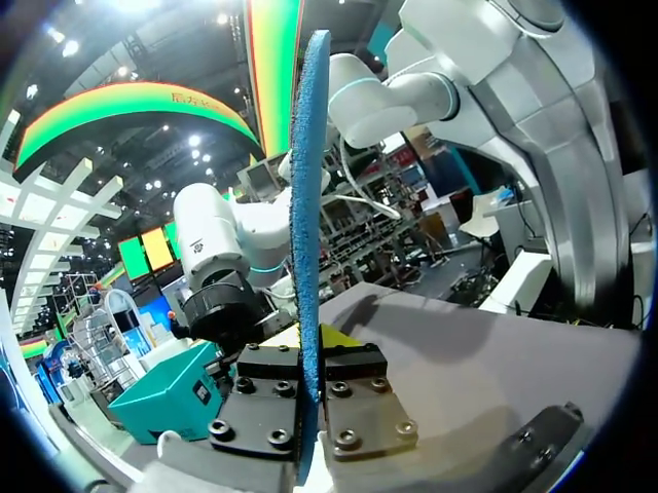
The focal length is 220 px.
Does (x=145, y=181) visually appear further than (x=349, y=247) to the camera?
Yes

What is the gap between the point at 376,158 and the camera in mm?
2651

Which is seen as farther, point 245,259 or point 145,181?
point 145,181

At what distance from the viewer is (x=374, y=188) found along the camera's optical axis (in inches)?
109.66

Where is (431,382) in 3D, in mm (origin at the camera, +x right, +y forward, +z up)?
(161, 243, -201)

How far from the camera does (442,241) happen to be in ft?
10.095

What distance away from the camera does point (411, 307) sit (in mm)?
500

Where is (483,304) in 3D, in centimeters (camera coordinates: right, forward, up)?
(57.9, 59.6, -21.0)

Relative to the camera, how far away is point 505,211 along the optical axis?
29.48 inches

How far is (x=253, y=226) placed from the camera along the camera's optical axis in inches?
14.11

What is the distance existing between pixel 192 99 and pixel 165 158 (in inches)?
78.89

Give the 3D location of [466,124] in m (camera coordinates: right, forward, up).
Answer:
(0.332, 0.359, 0.277)

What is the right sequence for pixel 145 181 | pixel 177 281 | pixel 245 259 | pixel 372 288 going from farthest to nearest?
pixel 177 281 → pixel 145 181 → pixel 372 288 → pixel 245 259

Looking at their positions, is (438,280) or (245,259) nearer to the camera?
(245,259)

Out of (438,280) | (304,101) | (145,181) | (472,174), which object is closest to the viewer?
(304,101)

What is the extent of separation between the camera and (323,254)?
95.72 inches

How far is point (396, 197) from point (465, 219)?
165.9 cm

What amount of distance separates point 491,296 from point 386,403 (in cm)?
82.1

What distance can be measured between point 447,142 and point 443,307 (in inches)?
16.18

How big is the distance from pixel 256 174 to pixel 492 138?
2356 mm

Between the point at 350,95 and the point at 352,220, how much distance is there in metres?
2.318

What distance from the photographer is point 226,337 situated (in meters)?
0.204

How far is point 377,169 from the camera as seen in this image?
262.3 centimetres
